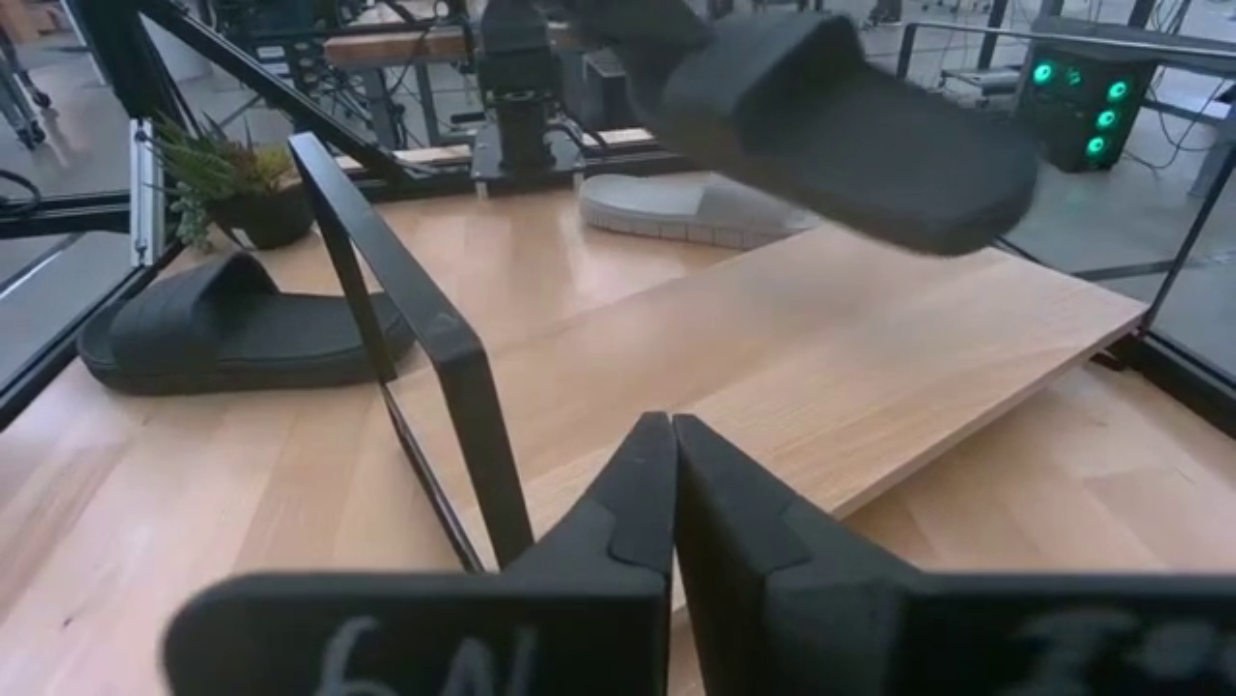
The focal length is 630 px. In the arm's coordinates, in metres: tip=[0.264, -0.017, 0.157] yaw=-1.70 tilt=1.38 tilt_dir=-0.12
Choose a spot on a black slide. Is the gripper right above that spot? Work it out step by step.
Black slide: at (213, 335)
Going straight down, the gripper lands: below the image
Gap right in the image: about -0.278 m
Gap up in the image: about 0.266 m
Image right, in the arm's axes = (cos(yaw), sin(yaw)) = (cos(-1.70), sin(-1.70)) = (-0.129, -0.992)
Image up, in the arm's axes = (-sin(yaw), cos(yaw)) = (0.992, -0.129)
Move = gap right * image right + gap up * image up = -0.278 * (-0.129, -0.992) + 0.266 * (0.992, -0.129) = (0.300, 0.241) m
New position = tip + move = (0.264, -0.017) + (0.300, 0.241) = (0.564, 0.224) m
Length of the move = sqrt(0.300^2 + 0.241^2) = 0.385 m
Lined up (within 0.02 m)? 0.385 >= 0.02, so no
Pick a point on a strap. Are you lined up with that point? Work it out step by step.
Strap: at (165, 327)
Going straight down, the gripper lands: below the image
Gap right in the image: about -0.301 m
Gap up in the image: about 0.260 m
Image right, in the arm's axes = (cos(yaw), sin(yaw)) = (cos(-1.70), sin(-1.70)) = (-0.129, -0.992)
Image up, in the arm's axes = (-sin(yaw), cos(yaw)) = (0.992, -0.129)
Move = gap right * image right + gap up * image up = -0.301 * (-0.129, -0.992) + 0.260 * (0.992, -0.129) = (0.297, 0.265) m
New position = tip + move = (0.264, -0.017) + (0.297, 0.265) = (0.561, 0.248) m
Length of the move = sqrt(0.297^2 + 0.265^2) = 0.398 m
Lined up (within 0.02 m)? 0.398 >= 0.02, so no
